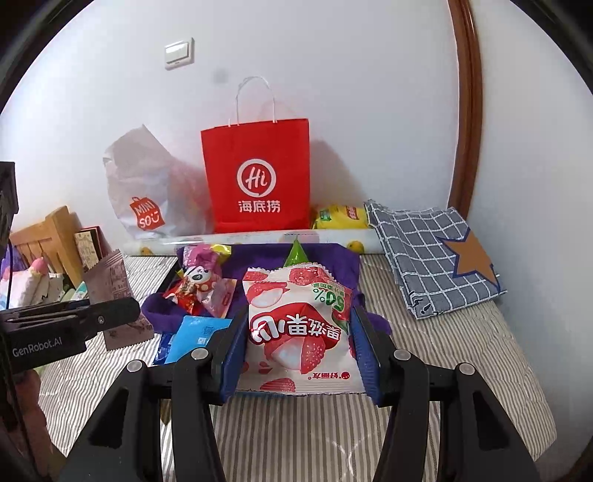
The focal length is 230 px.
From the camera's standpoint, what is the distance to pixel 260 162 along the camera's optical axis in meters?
0.435

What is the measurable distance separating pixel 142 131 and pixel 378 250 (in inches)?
23.41

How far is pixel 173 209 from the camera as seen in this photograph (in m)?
0.455

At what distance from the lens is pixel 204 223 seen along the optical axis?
1.734 ft

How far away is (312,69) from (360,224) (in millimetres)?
408

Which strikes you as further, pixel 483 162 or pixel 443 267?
pixel 483 162

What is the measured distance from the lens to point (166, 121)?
46.9 cm

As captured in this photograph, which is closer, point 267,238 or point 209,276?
point 209,276

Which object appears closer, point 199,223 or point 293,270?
point 293,270

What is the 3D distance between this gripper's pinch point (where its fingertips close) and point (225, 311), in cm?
25.2

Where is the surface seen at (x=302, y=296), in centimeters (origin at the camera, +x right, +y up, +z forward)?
(0.1, -2.1, 10.8)

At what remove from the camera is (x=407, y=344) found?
0.960 feet

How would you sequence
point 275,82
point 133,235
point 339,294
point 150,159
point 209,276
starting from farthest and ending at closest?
point 133,235 → point 275,82 → point 150,159 → point 209,276 → point 339,294

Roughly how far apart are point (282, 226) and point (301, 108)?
11.82 inches

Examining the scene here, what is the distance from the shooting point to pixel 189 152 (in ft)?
1.717

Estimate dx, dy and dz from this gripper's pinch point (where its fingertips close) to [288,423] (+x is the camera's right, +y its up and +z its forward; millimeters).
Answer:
(-15, -157, 76)

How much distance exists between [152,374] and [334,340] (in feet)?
0.260

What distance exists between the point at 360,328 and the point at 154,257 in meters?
0.555

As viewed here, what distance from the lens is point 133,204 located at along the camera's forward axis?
0.433 m

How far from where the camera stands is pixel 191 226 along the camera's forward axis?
0.501 metres

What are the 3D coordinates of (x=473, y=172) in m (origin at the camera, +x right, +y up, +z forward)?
(0.500, 0.232, 0.494)

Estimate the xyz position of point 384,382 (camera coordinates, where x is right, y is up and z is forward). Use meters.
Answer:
(0.028, -0.043, 0.063)

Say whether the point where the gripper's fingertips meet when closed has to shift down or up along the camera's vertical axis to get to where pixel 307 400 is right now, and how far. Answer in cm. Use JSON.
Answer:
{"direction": "down", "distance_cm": 14.0}

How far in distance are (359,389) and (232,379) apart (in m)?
0.056

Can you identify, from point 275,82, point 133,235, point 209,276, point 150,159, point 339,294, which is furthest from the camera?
point 133,235

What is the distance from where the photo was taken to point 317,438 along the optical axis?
0.622 ft

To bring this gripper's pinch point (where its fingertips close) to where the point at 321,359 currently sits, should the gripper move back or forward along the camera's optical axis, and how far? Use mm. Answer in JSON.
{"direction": "back", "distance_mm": 35}
